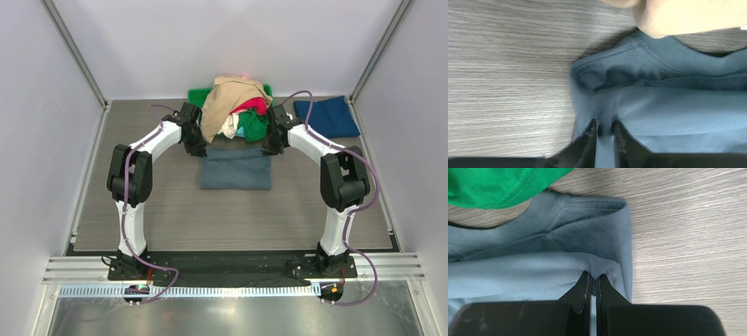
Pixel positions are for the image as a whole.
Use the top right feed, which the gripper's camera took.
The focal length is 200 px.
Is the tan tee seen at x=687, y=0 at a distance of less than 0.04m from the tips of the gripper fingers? No
